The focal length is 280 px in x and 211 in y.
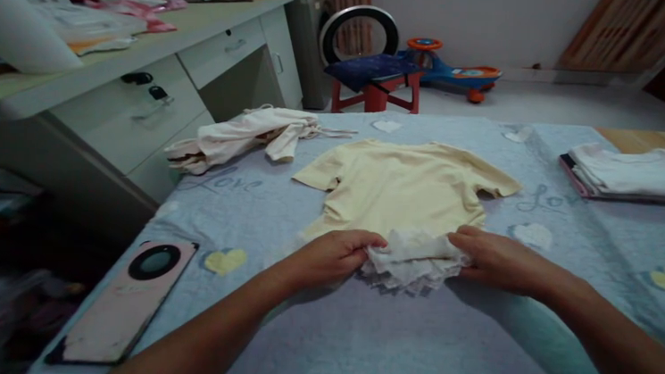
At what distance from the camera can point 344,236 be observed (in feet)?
1.114

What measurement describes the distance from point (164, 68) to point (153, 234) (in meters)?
0.409

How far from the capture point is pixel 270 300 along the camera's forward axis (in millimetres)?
314

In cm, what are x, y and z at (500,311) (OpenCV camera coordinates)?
(21.1, 20.5, 34.8)

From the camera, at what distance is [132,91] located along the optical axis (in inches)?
20.39

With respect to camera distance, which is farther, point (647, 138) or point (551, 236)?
point (647, 138)

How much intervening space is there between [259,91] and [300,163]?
856 mm

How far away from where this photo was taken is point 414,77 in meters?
1.187

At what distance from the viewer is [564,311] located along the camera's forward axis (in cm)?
25.3

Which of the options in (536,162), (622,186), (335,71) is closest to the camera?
(622,186)

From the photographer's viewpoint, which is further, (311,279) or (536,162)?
(536,162)

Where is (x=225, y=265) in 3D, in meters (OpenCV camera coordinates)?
(-0.142, 0.140, 0.436)

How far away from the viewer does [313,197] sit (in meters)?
0.510

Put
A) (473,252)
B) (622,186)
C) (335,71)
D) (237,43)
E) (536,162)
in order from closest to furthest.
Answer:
(473,252), (622,186), (536,162), (237,43), (335,71)

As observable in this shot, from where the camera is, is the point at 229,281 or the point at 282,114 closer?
the point at 229,281

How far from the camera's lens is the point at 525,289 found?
0.897 feet

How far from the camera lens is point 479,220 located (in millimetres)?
428

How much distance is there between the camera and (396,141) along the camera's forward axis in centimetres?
61.6

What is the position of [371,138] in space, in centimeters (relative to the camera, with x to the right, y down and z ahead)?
(9.2, -15.1, 63.1)

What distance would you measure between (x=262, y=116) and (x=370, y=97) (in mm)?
640

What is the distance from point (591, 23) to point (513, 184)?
2.158 m

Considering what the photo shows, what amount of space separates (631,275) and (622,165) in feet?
0.839

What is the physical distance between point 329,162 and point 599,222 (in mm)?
486
